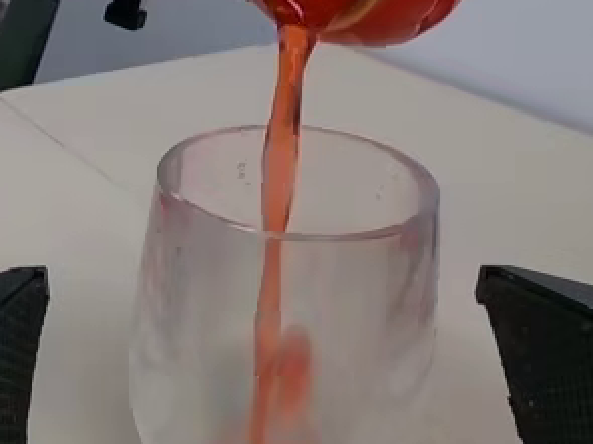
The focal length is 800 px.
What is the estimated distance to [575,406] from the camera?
85mm

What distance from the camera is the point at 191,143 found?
6.66 inches

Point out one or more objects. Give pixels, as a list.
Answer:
- drink (280, 187)

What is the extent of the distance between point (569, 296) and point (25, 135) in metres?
0.602

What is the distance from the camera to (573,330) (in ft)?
0.281

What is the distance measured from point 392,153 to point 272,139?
0.027 metres

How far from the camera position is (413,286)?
0.166m

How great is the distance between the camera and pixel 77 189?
1.791ft

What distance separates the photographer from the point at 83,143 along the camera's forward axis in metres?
0.620

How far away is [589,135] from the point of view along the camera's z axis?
720 mm

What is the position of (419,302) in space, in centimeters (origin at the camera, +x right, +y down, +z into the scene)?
(2.5, 1.7, 17.2)

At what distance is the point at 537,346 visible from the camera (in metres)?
0.094

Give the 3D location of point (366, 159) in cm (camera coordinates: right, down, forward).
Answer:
(1.5, -1.3, 17.5)

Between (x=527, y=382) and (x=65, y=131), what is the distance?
0.599 metres
